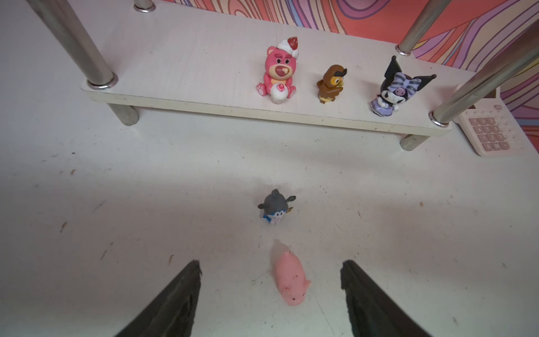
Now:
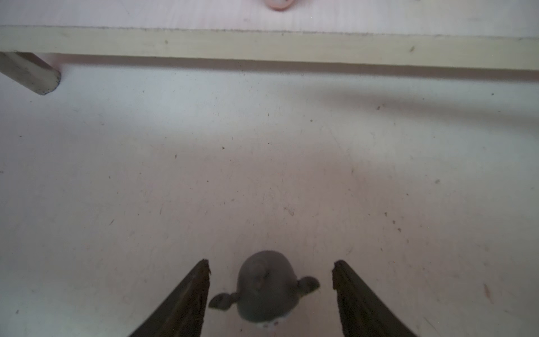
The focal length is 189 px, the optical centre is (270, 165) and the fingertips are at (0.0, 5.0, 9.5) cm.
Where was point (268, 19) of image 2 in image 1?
[272, 106]
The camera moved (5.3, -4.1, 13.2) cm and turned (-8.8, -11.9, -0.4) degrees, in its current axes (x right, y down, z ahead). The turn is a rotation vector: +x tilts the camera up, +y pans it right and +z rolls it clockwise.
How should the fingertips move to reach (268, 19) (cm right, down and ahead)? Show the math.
Match in image 1: (272, 106)
Lens distortion: small
Corrected for the turn = (272, 106) rotated by (8.8, 11.9, 0.4) degrees = (314, 70)
Parallax in y = 70 - 19 = 51 px
Pixels from centre = 70 - 165 = -95 px
Depth = (focal length · move down - pixels from centre · move ahead) / parallax = (189 · (-4.1) - (-95) · 13.2) / 51 = (-774.9 - (-1254)) / 51 = 479.1 / 51 = 9.4 cm
Right of the camera ≈ -0.1 cm
Down from the camera ≈ -6.8 cm
Offset = (right, down, depth) - fingertips = (-0.1, -6.8, 9.4) - (0.0, 5.0, 9.5) = (-0.1, -11.8, -0.1) cm
Between the fingers? no
